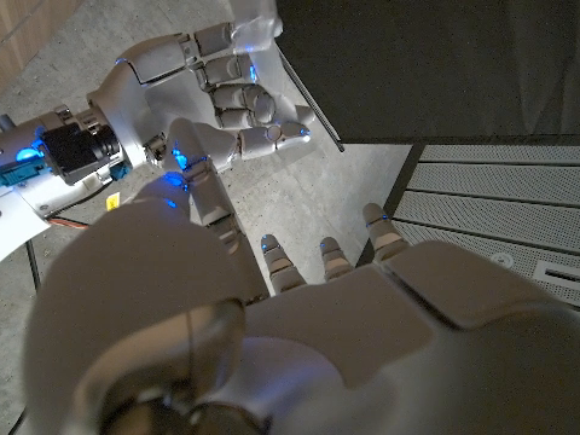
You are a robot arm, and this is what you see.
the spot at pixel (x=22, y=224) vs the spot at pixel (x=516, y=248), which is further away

spot at pixel (x=516, y=248)

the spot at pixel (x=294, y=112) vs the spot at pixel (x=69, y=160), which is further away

spot at pixel (x=294, y=112)

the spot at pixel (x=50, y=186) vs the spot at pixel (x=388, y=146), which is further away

spot at pixel (x=388, y=146)

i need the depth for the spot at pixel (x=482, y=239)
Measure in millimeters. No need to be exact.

1315

